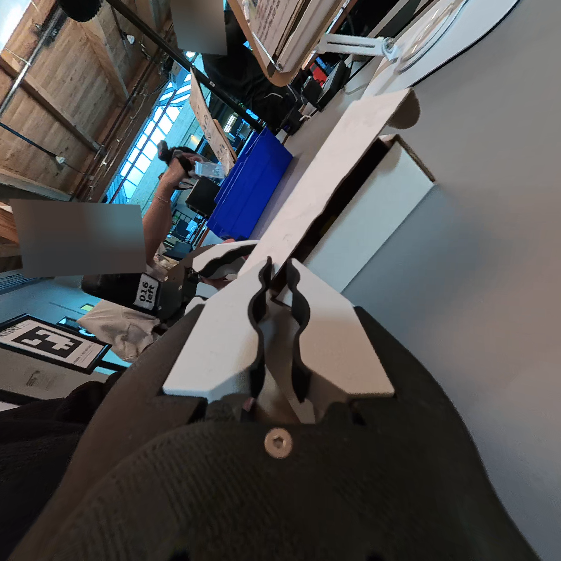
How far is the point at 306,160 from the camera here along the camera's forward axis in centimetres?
52.5

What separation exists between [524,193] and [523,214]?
0.046 ft

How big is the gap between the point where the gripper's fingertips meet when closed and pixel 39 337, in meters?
1.059

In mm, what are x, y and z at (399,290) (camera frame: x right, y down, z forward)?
(84, 7, 166)

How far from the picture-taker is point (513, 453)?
9.0 cm

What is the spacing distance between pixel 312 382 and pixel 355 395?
13 millimetres

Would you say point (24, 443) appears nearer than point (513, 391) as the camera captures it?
No

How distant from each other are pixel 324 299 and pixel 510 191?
135 mm

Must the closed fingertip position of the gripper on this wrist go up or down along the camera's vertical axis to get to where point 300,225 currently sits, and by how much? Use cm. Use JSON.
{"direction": "up", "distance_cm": 2.1}

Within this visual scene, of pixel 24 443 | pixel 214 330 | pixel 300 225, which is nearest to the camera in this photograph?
pixel 214 330

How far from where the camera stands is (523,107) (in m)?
0.154

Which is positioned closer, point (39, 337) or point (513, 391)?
point (513, 391)

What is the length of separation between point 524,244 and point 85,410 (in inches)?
18.70

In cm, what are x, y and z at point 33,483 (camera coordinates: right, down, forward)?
(-21.6, 17.7, 20.5)

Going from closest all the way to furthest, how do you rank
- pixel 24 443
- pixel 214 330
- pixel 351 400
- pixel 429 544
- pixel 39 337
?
pixel 429 544 → pixel 351 400 → pixel 214 330 → pixel 24 443 → pixel 39 337

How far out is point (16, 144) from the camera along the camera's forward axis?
11.035ft

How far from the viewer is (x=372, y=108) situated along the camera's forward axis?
142 mm

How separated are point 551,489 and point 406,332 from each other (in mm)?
79

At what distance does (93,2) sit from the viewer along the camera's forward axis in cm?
131.3

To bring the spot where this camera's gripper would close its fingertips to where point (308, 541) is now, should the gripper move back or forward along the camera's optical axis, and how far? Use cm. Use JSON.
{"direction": "back", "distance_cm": 11.5}

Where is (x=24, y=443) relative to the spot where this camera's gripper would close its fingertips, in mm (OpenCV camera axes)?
(-256, 177, 83)

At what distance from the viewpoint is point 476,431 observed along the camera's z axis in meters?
0.102

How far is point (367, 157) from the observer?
0.553 feet

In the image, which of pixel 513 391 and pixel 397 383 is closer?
pixel 397 383

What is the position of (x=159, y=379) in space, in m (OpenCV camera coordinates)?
(-0.034, 0.028, 0.066)

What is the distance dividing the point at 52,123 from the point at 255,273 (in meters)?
5.711

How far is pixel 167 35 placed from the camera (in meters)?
4.889
